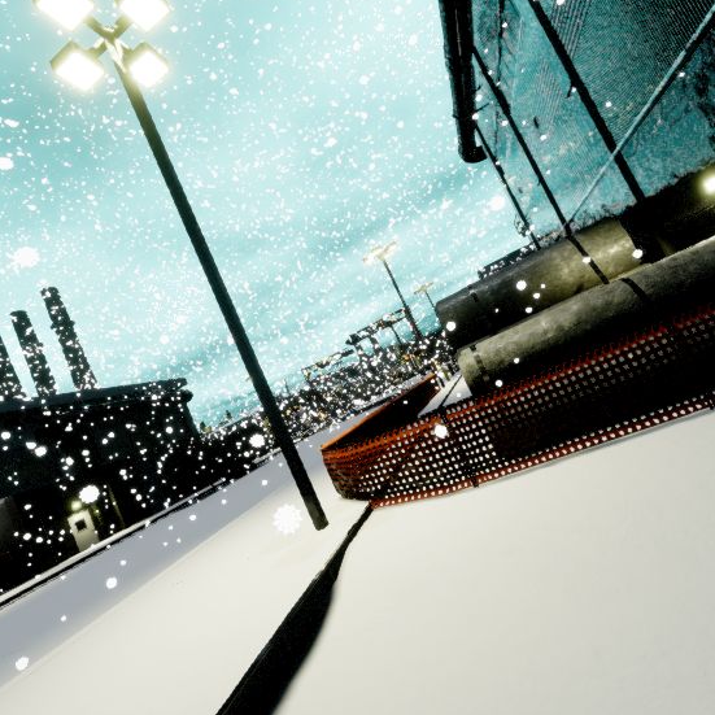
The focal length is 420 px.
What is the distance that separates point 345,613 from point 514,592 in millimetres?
1983

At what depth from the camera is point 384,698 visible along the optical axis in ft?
10.4

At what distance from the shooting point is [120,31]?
25.1ft

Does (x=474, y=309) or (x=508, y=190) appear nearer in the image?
(x=474, y=309)

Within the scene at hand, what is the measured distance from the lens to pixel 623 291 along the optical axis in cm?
652

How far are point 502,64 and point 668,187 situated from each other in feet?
38.0

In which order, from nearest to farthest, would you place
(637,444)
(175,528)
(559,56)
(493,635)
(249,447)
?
(493,635) → (637,444) → (559,56) → (175,528) → (249,447)

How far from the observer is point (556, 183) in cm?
1869

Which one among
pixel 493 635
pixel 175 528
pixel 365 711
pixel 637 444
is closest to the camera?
pixel 365 711

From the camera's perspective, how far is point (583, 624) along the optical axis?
3075 mm

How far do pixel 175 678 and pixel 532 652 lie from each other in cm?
329

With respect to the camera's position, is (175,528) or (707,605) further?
(175,528)

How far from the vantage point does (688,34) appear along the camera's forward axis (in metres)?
7.88

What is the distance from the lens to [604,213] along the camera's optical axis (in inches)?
600

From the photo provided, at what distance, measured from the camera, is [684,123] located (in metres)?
9.08

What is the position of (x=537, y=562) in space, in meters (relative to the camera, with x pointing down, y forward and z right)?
(1.85, 3.77, 1.62)

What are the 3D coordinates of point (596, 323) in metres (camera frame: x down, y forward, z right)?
(-0.51, 6.54, 3.65)

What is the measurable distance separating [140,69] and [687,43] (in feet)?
34.5

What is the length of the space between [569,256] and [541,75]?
7258mm

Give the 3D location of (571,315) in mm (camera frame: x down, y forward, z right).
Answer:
(-645, 6721, 3373)

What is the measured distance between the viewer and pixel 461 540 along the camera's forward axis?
4.54 m

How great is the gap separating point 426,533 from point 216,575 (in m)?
3.97

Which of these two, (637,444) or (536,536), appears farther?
(637,444)
